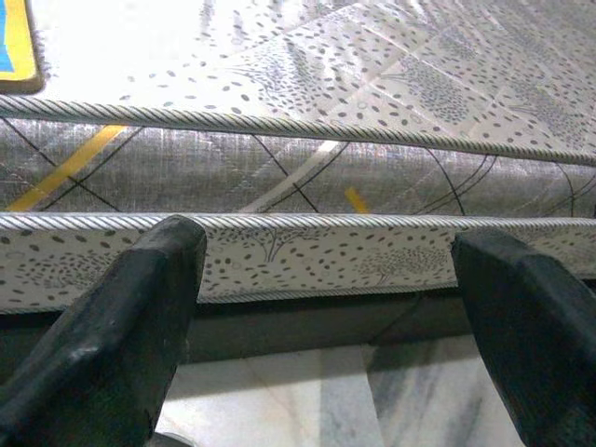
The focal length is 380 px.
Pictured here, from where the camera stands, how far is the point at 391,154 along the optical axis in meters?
0.305

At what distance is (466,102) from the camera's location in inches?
15.01

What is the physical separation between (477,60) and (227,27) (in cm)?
29.9

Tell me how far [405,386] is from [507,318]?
0.657 meters

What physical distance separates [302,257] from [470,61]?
0.312m

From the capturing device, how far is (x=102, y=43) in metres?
0.283

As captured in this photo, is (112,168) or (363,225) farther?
(363,225)

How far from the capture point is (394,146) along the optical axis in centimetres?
30.6

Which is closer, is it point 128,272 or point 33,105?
point 128,272

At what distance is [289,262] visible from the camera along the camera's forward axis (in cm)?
35.6

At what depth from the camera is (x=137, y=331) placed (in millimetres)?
60

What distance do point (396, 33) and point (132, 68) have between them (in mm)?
301

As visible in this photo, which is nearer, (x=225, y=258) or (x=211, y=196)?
(x=211, y=196)

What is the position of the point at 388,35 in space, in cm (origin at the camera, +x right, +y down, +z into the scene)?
(10.2, -20.7, 42.5)

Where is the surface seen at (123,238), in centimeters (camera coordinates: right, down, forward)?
(-12.6, 1.4, 27.4)

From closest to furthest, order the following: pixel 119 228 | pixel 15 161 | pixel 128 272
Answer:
1. pixel 128 272
2. pixel 15 161
3. pixel 119 228

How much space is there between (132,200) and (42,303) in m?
0.161

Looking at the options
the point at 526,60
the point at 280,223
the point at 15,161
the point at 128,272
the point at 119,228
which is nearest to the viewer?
the point at 128,272

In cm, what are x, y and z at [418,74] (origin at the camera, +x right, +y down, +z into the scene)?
(12.4, -15.0, 39.1)

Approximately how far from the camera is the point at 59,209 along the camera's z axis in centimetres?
24.8

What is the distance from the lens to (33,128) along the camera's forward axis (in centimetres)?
22.4

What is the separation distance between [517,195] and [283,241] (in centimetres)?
22.7

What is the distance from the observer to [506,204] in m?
0.363
